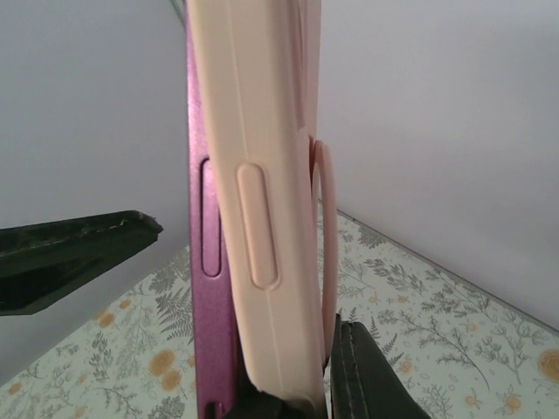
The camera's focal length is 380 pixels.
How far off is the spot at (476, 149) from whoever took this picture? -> 34.2 centimeters
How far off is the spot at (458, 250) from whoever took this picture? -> 46.7 centimeters
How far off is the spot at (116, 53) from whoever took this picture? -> 63.5 centimeters
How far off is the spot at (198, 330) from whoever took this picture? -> 6.4 centimeters
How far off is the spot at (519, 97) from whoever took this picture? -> 27.5 centimeters
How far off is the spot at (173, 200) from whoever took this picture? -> 78.5 centimeters
